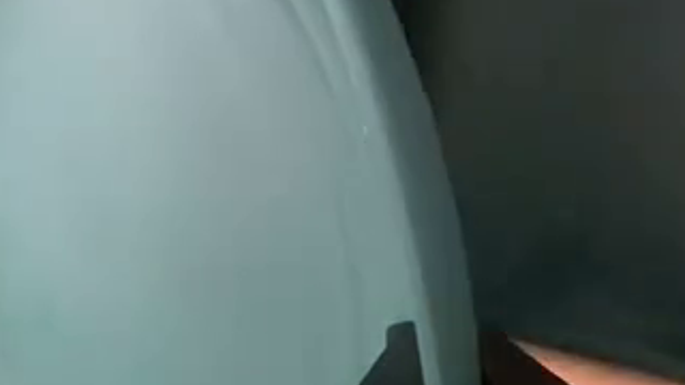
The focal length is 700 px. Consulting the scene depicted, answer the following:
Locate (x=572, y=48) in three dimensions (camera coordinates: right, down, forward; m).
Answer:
(0.105, -0.065, 0.311)

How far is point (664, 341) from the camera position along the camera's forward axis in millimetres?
281

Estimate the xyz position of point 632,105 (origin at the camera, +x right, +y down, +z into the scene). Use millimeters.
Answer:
(127, -38, 296)

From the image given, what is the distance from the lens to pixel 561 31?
1.030 ft

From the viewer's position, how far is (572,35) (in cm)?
31.2

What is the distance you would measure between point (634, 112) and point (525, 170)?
0.176 feet

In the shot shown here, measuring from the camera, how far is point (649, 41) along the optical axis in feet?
0.972

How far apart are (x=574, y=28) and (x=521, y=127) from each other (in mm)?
50

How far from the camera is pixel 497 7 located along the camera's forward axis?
0.329 meters

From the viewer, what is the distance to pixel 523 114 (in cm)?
31.8

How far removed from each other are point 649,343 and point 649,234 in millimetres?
47

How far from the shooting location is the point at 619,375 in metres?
0.288

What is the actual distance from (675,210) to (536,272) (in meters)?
0.066

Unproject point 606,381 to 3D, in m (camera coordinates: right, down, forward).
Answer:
(0.116, 0.083, 0.290)

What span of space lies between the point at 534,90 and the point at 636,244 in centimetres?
8.4

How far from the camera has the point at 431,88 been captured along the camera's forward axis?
34.0 centimetres

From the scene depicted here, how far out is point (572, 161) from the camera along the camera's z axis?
30.5cm
